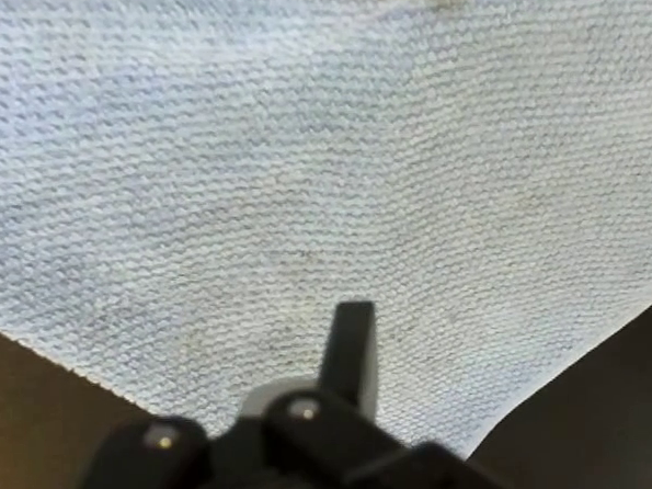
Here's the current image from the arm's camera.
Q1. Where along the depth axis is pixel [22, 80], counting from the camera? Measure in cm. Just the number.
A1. 24

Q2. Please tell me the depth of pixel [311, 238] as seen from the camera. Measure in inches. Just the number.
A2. 12

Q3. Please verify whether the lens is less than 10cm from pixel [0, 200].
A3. no

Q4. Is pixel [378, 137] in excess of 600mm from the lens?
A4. no

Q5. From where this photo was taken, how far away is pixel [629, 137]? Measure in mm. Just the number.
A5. 325

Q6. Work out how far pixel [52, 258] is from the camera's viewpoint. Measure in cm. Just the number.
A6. 28

